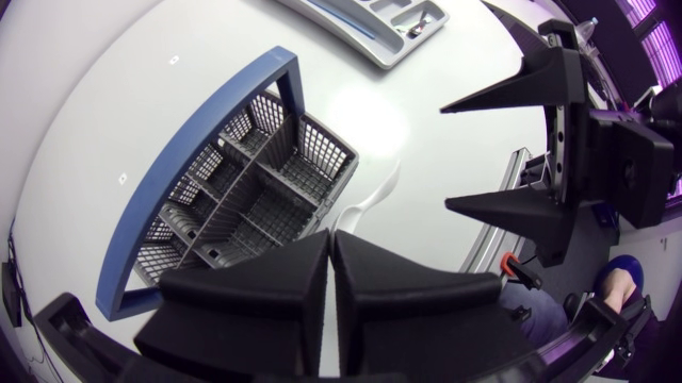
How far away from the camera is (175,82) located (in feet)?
1.105

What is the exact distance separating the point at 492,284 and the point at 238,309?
0.163 feet

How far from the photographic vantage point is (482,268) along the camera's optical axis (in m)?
0.284

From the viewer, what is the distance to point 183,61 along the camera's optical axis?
1.145ft

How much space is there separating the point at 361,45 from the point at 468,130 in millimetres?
237

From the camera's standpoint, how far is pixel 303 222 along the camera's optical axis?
0.303m

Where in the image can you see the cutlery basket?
(245, 192)

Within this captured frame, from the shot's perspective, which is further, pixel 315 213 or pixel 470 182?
pixel 470 182

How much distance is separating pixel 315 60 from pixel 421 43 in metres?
0.229

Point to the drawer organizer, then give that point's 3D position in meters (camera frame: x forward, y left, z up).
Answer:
(352,38), at (0.348, -0.035, 0.220)

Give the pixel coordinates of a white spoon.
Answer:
(372, 192)

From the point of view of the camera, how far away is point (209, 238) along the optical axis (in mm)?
208

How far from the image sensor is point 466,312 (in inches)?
1.37

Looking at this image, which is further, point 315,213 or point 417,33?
point 417,33

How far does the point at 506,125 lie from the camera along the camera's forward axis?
399mm

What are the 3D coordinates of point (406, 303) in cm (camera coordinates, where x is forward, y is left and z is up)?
(3.5, -1.3, -2.2)

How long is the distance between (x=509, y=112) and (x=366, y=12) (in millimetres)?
368

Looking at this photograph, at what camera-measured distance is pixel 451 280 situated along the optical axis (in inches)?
1.57

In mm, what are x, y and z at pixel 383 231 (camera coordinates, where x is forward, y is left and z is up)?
(318, -71, -79)

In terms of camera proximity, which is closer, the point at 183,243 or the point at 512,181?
the point at 183,243
